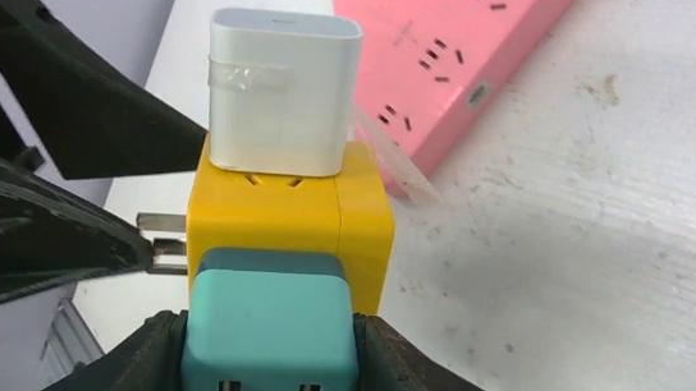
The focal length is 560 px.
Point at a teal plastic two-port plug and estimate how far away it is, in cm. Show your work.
Location: (270, 362)
Edges: (185, 338), (354, 345)
Size in pixels = √((354 − 185)² + (345 − 338)²) = 169 px
Physical size ≈ 3.8 cm
Distance = focal length × physical size ÷ size in pixels = 560 × 3.8 ÷ 169 = 12.6 cm
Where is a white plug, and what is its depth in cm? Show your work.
Location: (282, 53)
Edges: (274, 173), (288, 13)
Size in pixels = √((288 − 274)² + (173 − 13)²) = 161 px
Physical size ≈ 4.5 cm
Distance = focal length × physical size ÷ size in pixels = 560 × 4.5 ÷ 161 = 15.7 cm
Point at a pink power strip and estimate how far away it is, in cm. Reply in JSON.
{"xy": [454, 10], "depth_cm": 28.4}
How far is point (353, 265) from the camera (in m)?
0.16
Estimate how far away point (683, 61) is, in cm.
23.1
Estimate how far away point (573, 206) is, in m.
0.26
